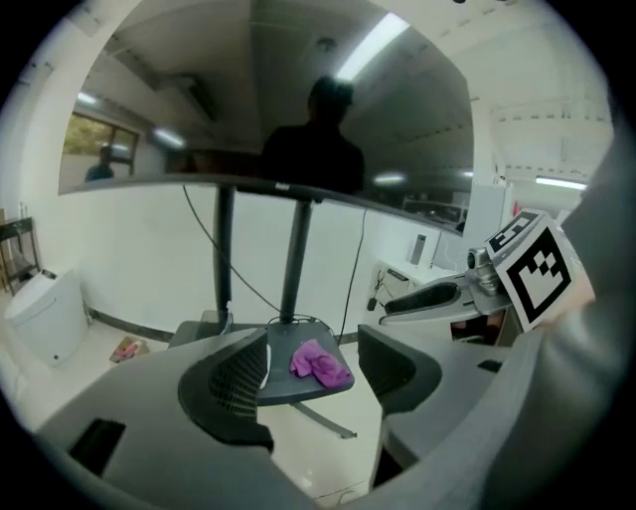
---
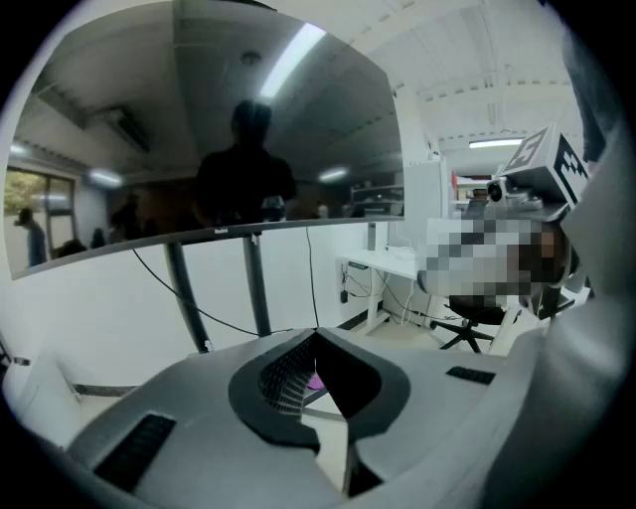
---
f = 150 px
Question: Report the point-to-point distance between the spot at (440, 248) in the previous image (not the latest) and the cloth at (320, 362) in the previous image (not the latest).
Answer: 1322 mm

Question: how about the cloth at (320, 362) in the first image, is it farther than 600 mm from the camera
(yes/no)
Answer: no

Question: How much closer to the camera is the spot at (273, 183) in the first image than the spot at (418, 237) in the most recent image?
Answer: 888 mm

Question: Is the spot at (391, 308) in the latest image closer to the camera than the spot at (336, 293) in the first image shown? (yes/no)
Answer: no

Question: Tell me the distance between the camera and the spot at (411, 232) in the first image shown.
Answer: 992 mm

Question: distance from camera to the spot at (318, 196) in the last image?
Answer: 324 mm

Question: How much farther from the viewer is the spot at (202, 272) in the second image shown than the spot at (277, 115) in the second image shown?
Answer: 415 mm

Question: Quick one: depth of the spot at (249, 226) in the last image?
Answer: 256 mm

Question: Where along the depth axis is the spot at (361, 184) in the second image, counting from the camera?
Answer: 387 mm

